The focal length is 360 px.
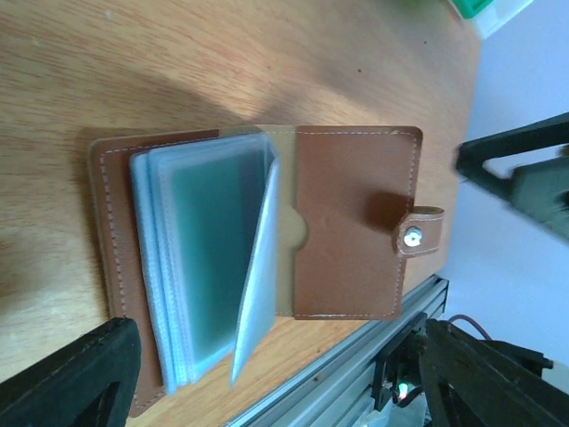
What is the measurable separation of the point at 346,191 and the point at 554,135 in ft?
0.332

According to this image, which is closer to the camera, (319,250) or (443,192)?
(319,250)

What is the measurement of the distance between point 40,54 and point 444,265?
2.510 feet

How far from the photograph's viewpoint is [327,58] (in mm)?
217

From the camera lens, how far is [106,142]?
10.9 centimetres

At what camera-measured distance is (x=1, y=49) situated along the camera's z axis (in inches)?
3.45

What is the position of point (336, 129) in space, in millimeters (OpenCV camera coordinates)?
(24, -38, 166)

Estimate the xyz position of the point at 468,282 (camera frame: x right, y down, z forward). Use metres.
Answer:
(0.362, 0.136, 0.719)

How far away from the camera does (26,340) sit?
0.103 meters

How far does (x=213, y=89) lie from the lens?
5.77 inches

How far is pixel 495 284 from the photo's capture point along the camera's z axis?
0.694 m

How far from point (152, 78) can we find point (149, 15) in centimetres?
2.0

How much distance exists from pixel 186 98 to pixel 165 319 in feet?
0.271

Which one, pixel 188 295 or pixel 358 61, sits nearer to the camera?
pixel 188 295

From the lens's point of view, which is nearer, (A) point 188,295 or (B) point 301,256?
(A) point 188,295

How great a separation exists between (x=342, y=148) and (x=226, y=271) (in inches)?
2.99

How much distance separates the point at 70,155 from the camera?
105 millimetres

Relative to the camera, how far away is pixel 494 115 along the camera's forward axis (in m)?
0.673

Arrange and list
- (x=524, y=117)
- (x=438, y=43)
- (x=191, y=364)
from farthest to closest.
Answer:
1. (x=524, y=117)
2. (x=438, y=43)
3. (x=191, y=364)

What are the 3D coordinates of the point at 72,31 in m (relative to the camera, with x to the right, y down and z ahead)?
(-0.060, -0.051, 0.100)

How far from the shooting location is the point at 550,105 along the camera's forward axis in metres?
0.632

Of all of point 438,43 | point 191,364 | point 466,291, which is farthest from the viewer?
point 466,291

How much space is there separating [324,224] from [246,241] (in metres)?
0.041
